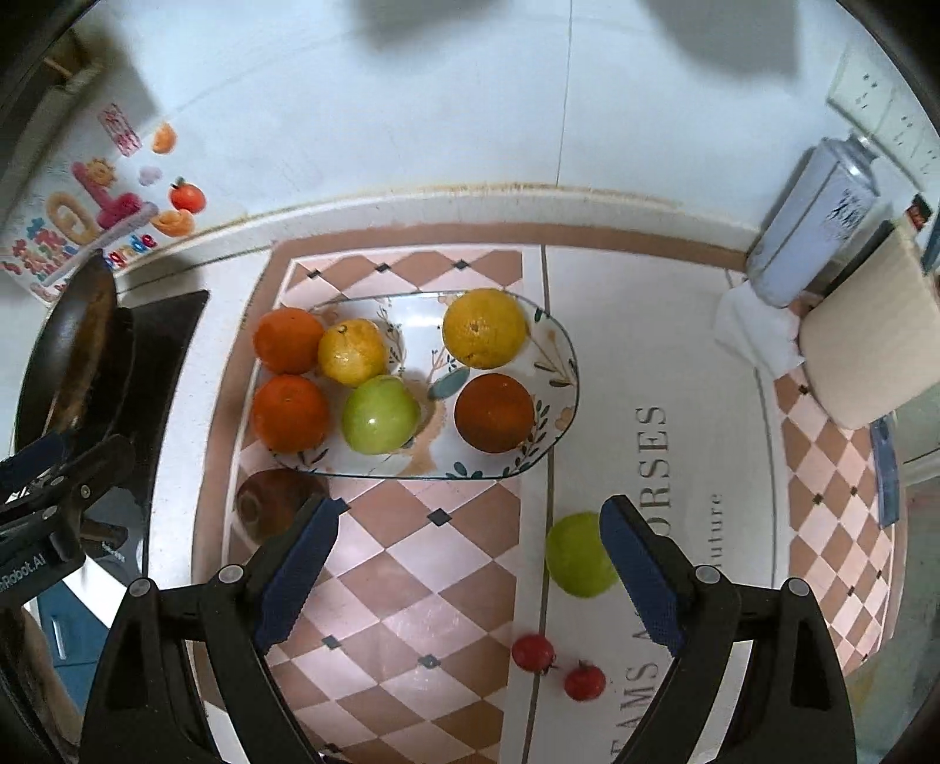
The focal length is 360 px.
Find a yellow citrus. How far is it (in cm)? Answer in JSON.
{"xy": [485, 328], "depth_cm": 24.3}
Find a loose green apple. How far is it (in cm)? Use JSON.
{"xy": [579, 555], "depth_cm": 20.2}
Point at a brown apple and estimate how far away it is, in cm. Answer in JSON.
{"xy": [277, 496], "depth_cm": 22.4}
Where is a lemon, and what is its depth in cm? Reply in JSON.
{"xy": [353, 351], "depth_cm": 25.3}
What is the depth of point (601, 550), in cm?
20.0
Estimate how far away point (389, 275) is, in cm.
34.6
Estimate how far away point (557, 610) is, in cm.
23.0
